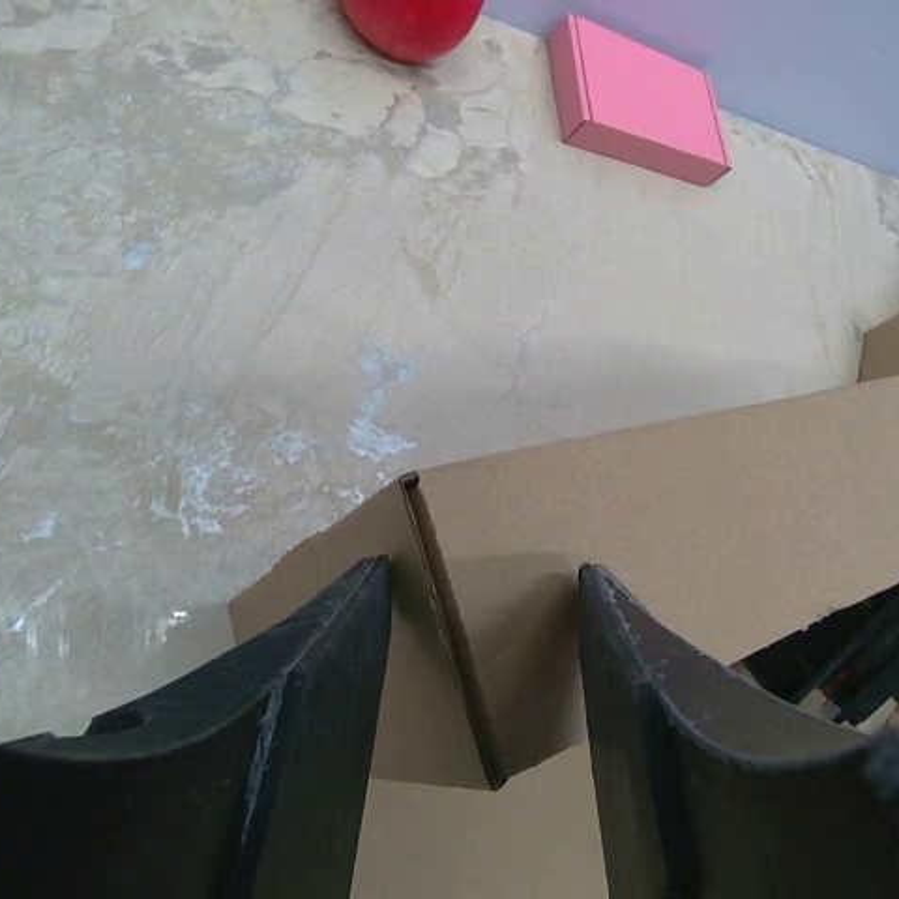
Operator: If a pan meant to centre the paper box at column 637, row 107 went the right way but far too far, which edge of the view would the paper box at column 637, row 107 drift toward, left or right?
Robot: Left.
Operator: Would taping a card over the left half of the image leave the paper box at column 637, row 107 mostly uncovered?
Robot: Yes.
